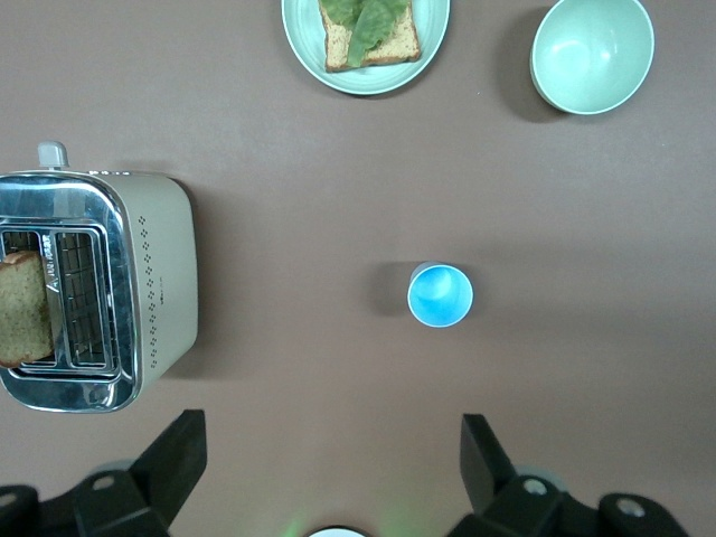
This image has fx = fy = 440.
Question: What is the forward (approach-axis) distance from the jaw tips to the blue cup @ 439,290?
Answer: Close to 17 in.

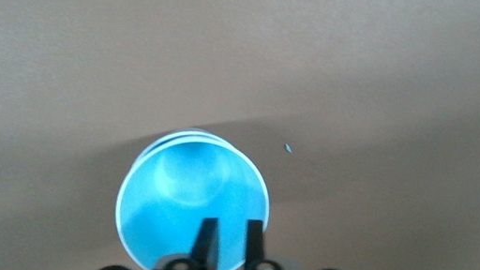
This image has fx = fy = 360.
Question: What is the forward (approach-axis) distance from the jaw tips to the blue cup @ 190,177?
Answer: Close to 4 in.

